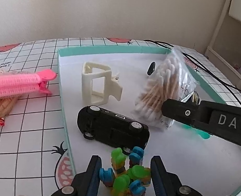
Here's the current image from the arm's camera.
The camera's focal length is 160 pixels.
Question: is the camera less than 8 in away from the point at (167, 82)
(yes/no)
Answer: yes

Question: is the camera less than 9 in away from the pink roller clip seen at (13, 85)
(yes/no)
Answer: yes

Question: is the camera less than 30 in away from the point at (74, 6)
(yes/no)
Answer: yes

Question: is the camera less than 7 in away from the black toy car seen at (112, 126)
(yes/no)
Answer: yes

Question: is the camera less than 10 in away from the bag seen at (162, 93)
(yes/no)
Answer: yes

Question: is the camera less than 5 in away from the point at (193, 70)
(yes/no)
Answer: no

